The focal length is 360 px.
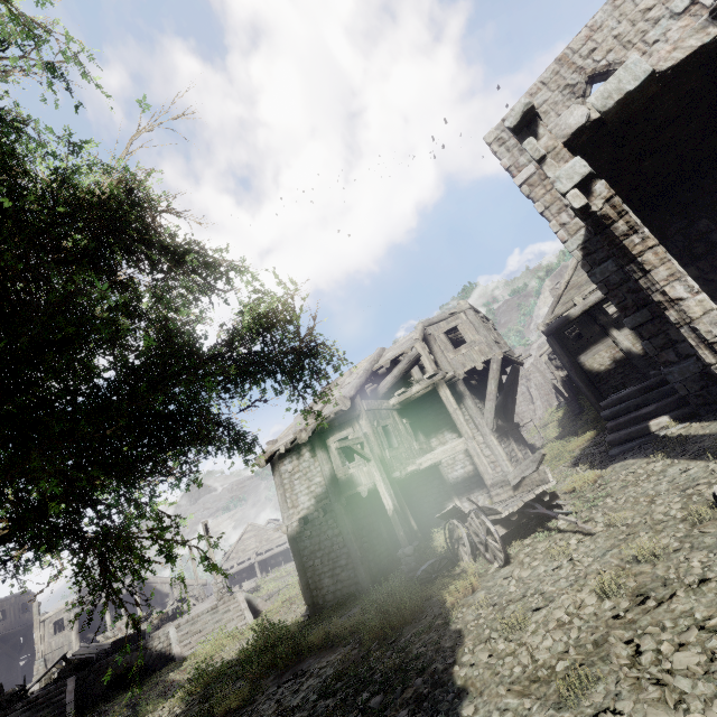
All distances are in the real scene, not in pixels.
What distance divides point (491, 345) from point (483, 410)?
3195 mm

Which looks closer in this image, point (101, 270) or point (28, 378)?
point (28, 378)

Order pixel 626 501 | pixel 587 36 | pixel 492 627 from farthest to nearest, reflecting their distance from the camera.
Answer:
pixel 587 36 → pixel 626 501 → pixel 492 627

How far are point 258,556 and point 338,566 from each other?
33.9 meters

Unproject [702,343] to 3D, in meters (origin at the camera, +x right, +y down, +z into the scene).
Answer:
(5.34, -0.23, 5.55)

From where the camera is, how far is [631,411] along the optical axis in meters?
11.5

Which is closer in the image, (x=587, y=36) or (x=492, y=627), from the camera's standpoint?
(x=492, y=627)

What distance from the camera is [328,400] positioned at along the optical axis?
5855mm

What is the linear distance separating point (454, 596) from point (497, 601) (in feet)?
3.26

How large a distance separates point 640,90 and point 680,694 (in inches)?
298

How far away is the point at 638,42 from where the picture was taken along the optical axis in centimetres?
971

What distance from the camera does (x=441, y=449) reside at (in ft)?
45.9

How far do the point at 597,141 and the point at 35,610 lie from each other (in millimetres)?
38974

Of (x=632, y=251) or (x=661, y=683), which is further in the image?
(x=632, y=251)

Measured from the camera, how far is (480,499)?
1519 cm

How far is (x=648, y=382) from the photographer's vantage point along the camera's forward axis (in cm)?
1154

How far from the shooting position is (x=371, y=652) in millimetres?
6734

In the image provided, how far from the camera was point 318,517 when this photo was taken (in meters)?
13.6

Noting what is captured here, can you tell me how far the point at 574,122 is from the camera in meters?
5.91

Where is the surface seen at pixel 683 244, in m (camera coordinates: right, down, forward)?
(8.38, -2.93, 9.23)

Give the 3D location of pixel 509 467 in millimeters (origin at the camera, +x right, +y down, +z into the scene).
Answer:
(6163, 4468, 14664)

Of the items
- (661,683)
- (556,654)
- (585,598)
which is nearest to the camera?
(661,683)

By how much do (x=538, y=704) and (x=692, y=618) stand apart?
173 cm
